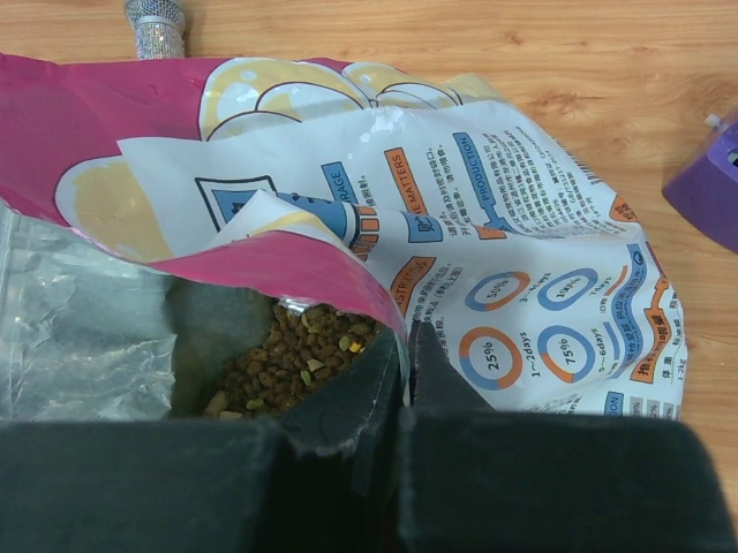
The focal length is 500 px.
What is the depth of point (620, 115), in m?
0.39
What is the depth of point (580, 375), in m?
0.18
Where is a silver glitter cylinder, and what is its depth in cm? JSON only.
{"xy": [160, 46], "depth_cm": 43.8}
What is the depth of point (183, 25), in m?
0.46
